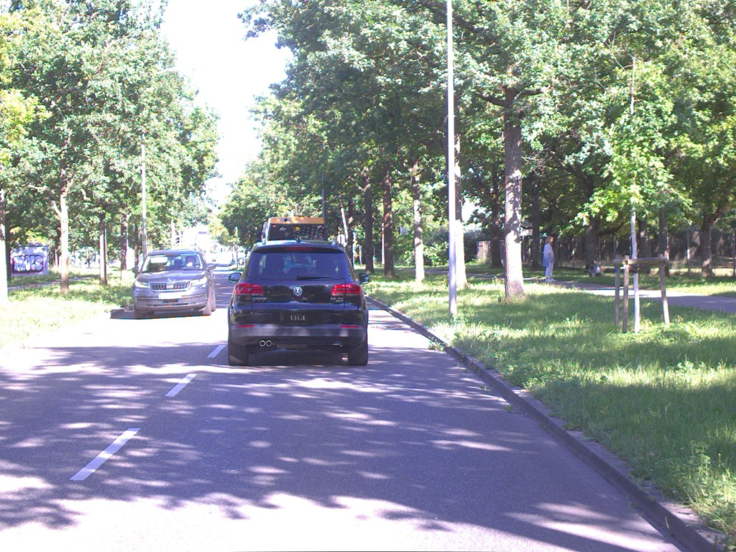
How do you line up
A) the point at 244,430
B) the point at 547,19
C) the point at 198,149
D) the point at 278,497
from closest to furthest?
1. the point at 278,497
2. the point at 244,430
3. the point at 547,19
4. the point at 198,149

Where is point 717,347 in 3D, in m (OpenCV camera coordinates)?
(4.56, 0.92, 20.60)

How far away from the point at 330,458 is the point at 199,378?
288 inches

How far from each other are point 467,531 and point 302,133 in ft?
204

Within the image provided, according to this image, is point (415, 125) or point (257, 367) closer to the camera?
point (257, 367)

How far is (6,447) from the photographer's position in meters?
12.4

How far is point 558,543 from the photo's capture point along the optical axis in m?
8.34

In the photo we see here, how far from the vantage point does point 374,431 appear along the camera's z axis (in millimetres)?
13417

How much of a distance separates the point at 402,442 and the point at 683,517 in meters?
4.22

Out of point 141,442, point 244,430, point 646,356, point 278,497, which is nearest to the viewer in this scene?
point 278,497

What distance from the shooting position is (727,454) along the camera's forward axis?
399 inches

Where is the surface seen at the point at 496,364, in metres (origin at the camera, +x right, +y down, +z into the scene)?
(1.61, 1.10, 19.75)

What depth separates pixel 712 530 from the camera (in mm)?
8208

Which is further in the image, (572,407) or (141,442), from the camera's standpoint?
(572,407)

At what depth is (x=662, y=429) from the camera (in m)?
11.4

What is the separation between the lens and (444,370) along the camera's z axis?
20.1 m

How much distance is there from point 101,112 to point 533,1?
48.0ft

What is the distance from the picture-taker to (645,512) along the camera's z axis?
30.2 feet

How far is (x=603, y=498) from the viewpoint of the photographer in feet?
32.5

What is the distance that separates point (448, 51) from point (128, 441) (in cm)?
2220

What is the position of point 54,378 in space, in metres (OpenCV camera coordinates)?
(-3.93, 1.27, 19.69)

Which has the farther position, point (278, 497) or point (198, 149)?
point (198, 149)

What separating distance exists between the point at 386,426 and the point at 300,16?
79.4 ft
